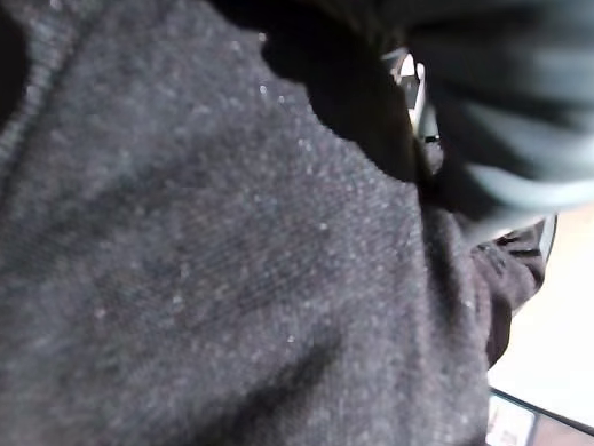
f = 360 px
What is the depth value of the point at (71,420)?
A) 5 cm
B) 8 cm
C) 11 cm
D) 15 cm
B

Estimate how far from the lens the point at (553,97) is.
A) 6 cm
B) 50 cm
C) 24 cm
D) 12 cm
A

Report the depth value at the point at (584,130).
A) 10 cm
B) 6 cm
B

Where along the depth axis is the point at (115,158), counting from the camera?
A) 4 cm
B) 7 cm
B

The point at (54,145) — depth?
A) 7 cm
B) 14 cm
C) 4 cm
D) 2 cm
A

